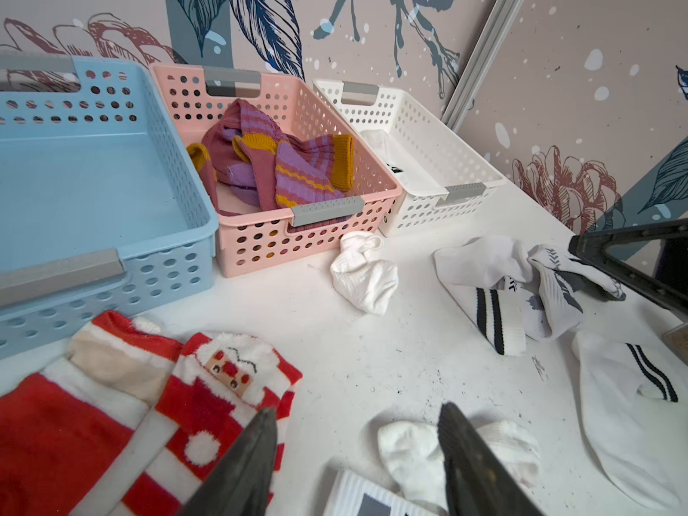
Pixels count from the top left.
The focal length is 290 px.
Check which of the small white ankle sock at pixel [412, 450] and pixel [656, 140] is farther from the camera.
Answer: Pixel [656, 140].
Check which of pixel [511, 155] and the red-and-white striped socks at pixel [212, 394] is farther from the camera.
Answer: Pixel [511, 155].
Check which of pixel [414, 456] and pixel [437, 132] is farther from the camera.
Answer: Pixel [437, 132].
Check which of pixel [648, 295] and pixel [302, 455] is farther from the camera.
Answer: Pixel [302, 455].
Quick one: depth of pixel [80, 474]?
Answer: 18.0 cm.
Judging from the image, how far is pixel [80, 474] from the red-and-white striped socks at pixel [212, 394]?
Answer: 7.8 cm.
